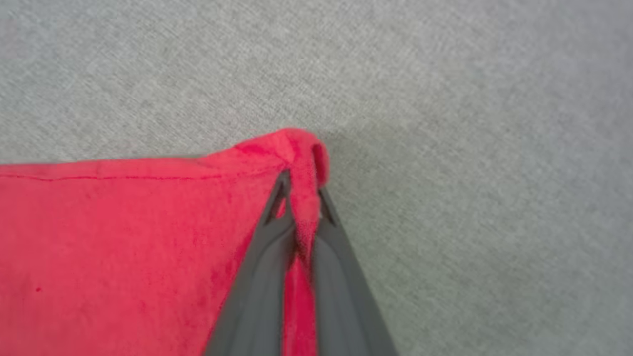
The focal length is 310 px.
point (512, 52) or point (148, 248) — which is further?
point (512, 52)

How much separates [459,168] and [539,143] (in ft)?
0.14

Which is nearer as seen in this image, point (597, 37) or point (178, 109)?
point (178, 109)

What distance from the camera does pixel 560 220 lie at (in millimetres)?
148

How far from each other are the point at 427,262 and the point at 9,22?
0.732 ft

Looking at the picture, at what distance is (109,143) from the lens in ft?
0.42

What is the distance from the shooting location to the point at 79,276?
123 millimetres

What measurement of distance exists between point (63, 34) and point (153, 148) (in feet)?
0.23

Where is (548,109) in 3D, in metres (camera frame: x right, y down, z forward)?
(0.111, -0.033, 0.150)

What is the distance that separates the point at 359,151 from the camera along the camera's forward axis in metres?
0.14

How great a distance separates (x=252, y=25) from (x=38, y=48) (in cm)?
10.0

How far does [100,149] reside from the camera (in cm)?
12.8

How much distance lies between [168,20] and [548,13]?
7.42 inches

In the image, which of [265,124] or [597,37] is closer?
[265,124]

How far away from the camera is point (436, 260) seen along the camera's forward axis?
141 mm

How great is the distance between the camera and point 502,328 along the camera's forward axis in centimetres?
14.5

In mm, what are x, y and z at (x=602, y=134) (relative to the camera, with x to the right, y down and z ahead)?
(141, -21, 154)

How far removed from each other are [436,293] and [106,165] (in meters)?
0.16

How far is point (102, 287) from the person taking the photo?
0.12 metres

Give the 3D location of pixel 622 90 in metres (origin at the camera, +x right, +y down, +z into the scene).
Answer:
(0.157, -0.045, 0.158)

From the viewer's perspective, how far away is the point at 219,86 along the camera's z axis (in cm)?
13.3
